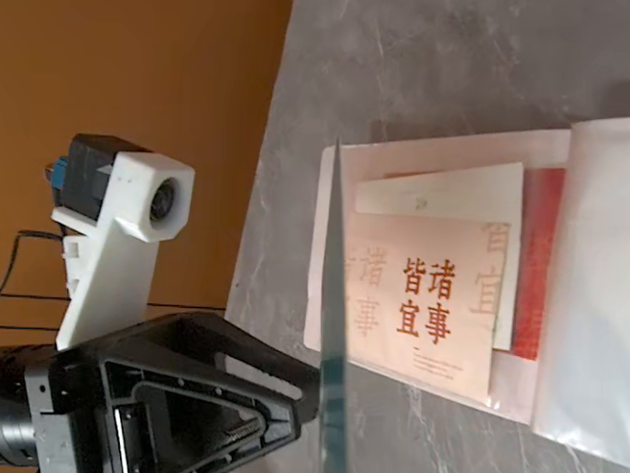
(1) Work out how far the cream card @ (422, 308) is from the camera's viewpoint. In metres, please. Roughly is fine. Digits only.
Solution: 0.40
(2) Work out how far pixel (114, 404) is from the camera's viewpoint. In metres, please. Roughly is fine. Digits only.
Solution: 0.25
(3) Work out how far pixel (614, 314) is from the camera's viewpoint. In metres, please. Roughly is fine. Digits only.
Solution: 0.29
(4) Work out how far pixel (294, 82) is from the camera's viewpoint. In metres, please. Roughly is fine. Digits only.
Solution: 0.65
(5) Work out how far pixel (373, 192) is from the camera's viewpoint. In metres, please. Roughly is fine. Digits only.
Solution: 0.45
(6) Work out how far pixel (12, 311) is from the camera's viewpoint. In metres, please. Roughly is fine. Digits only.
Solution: 0.68
